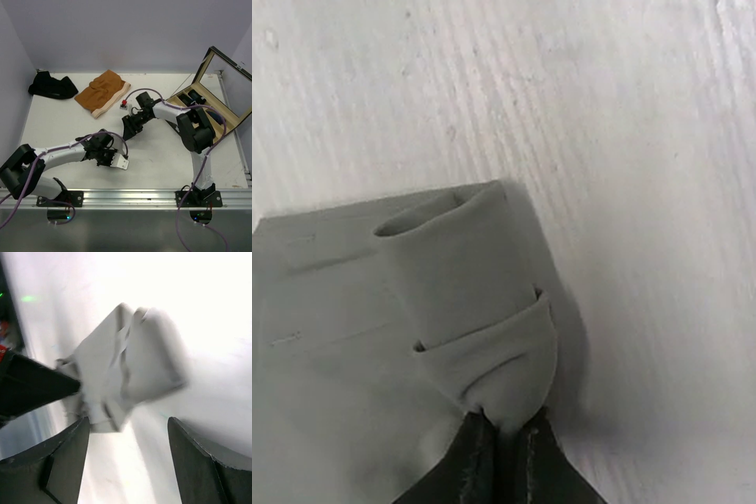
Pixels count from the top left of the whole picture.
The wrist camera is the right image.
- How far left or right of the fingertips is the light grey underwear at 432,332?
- Roughly 18 mm to the left for the light grey underwear at 432,332.
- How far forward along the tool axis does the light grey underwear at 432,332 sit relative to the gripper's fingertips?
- The light grey underwear at 432,332: 6 mm.
